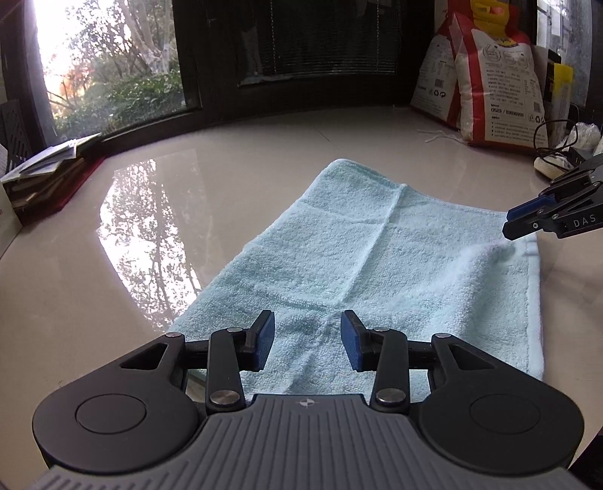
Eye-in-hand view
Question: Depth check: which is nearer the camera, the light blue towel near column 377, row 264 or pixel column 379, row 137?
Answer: The light blue towel near column 377, row 264

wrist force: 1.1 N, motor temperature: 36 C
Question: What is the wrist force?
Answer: 1.1 N

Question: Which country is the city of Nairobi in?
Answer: Kenya

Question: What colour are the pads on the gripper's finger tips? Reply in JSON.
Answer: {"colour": "blue"}

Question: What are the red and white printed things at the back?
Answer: Large packaged bags

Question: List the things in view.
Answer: A light blue towel, black grippers with blue pads, red and white bags, a stack of papers or books, a cable and a window with plants outside.

